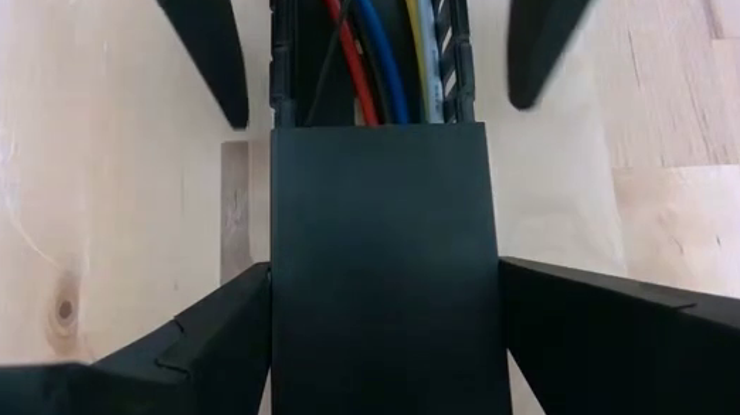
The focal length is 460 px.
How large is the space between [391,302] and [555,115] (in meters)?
0.102

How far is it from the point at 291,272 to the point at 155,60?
10.9cm

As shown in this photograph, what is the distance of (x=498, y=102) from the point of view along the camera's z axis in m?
0.162

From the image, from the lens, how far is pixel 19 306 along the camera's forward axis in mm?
142

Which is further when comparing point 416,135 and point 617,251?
point 617,251

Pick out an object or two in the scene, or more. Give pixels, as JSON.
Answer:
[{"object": "cables", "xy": [374, 38]}]

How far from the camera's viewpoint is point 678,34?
0.170 metres

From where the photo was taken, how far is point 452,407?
0.095 m

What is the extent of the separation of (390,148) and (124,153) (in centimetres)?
10.1

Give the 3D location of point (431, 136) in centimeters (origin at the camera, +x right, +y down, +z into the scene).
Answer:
(1.4, -1.6, 10.5)

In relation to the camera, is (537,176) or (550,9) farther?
(537,176)

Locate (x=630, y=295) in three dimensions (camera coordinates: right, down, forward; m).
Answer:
(0.038, 0.013, 0.071)

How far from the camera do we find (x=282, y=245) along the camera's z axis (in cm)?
9.8

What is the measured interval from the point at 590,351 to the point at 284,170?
0.068 meters

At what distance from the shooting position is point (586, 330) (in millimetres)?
79

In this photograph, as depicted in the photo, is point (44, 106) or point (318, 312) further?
point (44, 106)

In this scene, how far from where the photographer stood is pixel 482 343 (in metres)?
0.097

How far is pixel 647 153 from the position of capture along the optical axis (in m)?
0.161
